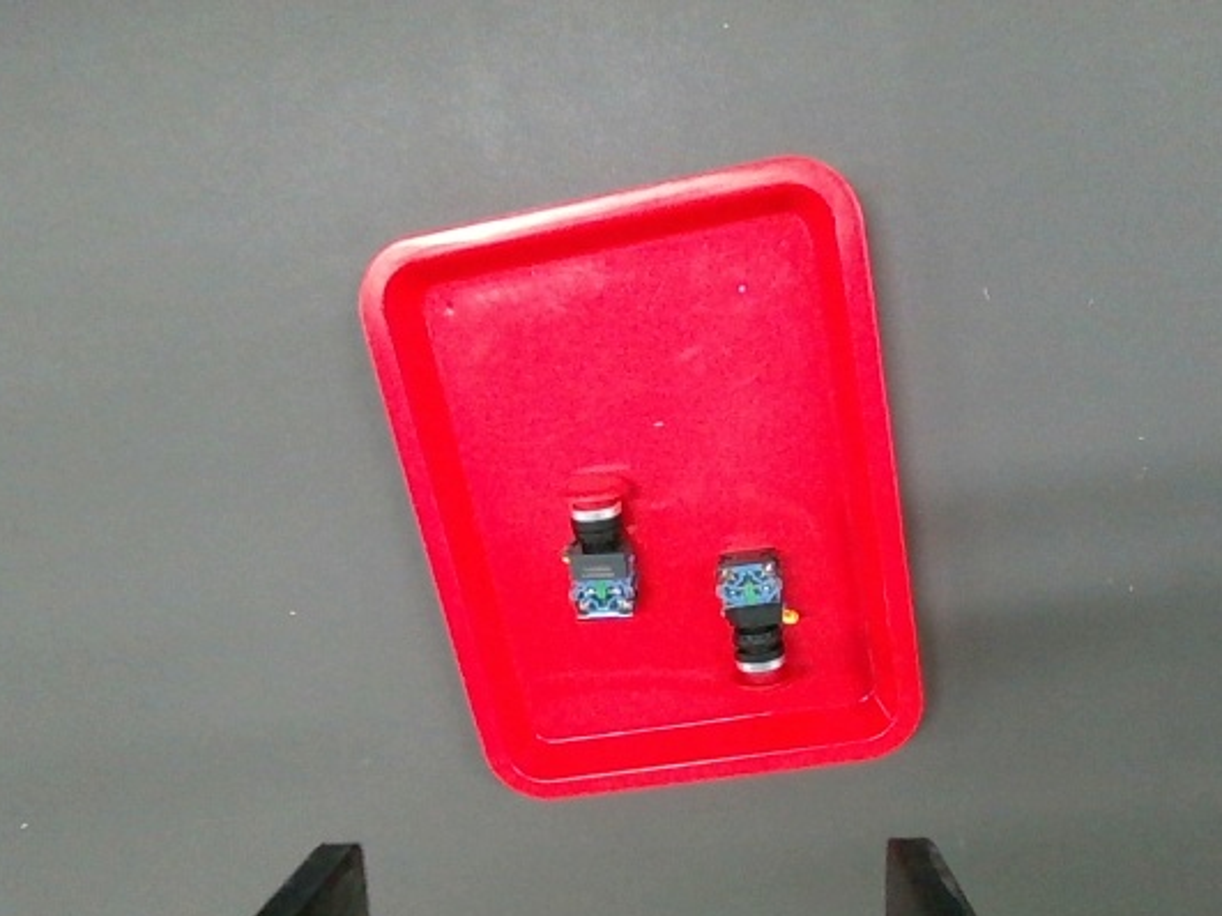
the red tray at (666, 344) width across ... 26 cm.
